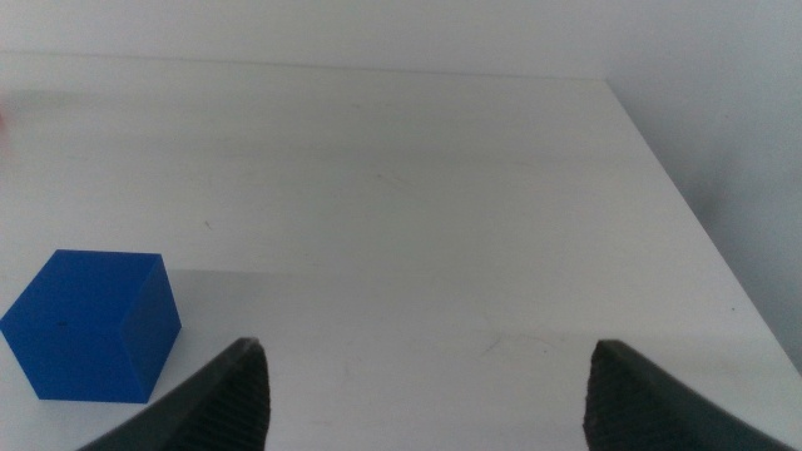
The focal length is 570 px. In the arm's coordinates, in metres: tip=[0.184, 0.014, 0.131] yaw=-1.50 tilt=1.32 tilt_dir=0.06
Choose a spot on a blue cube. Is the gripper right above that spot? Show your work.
Blue cube: at (92, 327)
Where the gripper would land: below the picture
Offset right in the picture ~ -0.132 m
Offset up in the picture ~ 0.092 m
Picture right, in the arm's axes = (cos(yaw), sin(yaw)) = (cos(-1.50), sin(-1.50)) = (0.071, -0.997)
Picture up, in the arm's axes = (-sin(yaw), cos(yaw)) = (0.997, 0.071)
Move = offset right * picture right + offset up * picture up = -0.132 * (0.071, -0.997) + 0.092 * (0.997, 0.071) = (0.082, 0.138) m
New position = tip + move = (0.184, 0.014) + (0.082, 0.138) = (0.266, 0.152) m
Length of the move = sqrt(0.082**2 + 0.138**2) = 0.161 m
Lined up (within 0.02 m)? 0.161 >= 0.02, so no
